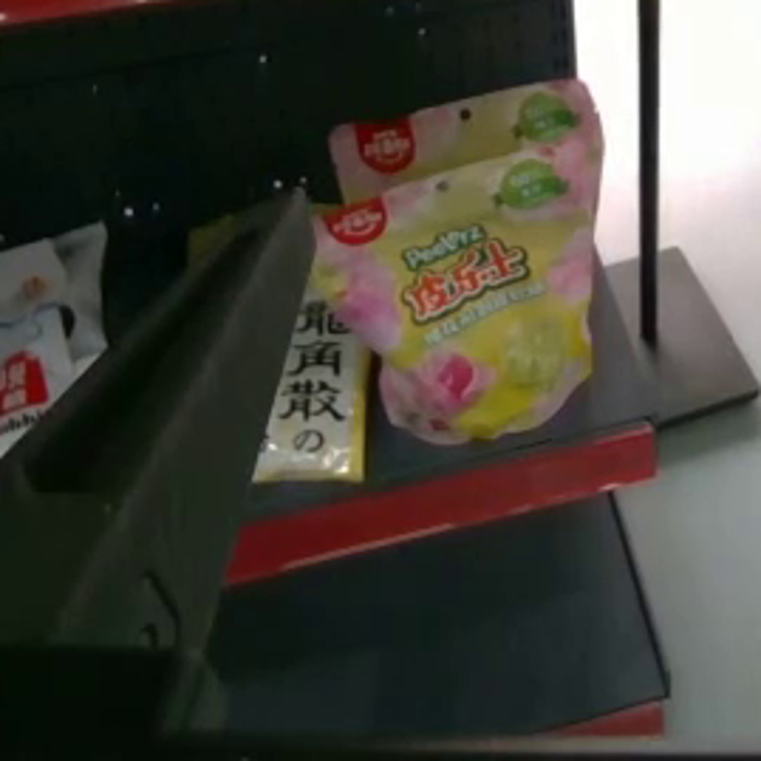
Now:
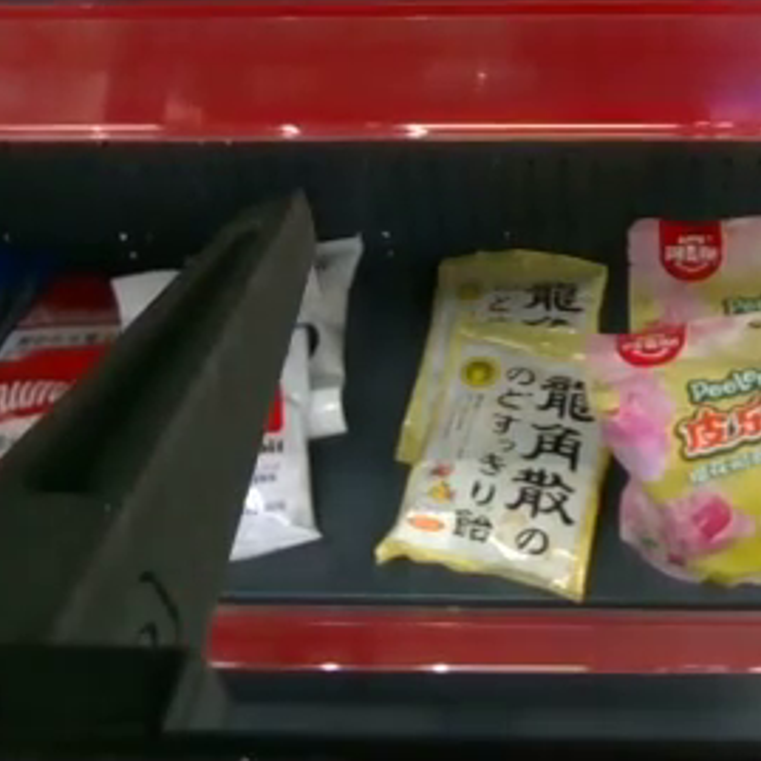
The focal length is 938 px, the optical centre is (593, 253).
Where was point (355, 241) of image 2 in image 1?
[99, 226]
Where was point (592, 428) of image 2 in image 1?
[348, 335]
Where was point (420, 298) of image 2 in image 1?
[173, 267]
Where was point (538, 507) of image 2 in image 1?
[310, 412]
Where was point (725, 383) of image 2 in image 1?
[434, 246]
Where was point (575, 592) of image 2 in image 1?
[357, 475]
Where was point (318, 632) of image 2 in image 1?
hidden
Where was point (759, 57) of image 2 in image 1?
out of view
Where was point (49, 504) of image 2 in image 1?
on the gripper
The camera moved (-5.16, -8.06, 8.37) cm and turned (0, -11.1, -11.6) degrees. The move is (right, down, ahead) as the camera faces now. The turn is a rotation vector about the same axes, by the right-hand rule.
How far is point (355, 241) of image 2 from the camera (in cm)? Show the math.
Same point in image 1: (99, 226)
Lens distortion: small
Without the rotation = (99, 226) rotated by (0, 11.1, 11.6) degrees = (325, 154)
Parallax in y = 154 - 241 = -87 px
Pixels from centre = 154 - 253 = -99 px
Depth = (focal length * move down - pixels from centre * move ahead) / parallax = (938 * (-8.06) - (-99) * 8.37) / (-87) = (-7560.28 - (-828.63)) / (-87) = -6731.65 / (-87) = 77.4 cm
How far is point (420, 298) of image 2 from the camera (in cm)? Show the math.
Same point in image 1: (173, 267)
Lens distortion: small
Without the rotation = (173, 267) rotated by (0, 11.1, 11.6) degrees = (380, 204)
Parallax in y = 204 - 298 = -94 px
Pixels from centre = 204 - 253 = -49 px
Depth = (focal length * move down - pixels from centre * move ahead) / parallax = (938 * (-8.06) - (-49) * 8.37) / (-94) = (-7560.28 - (-410.13)) / (-94) = -7150.15 / (-94) = 76.1 cm
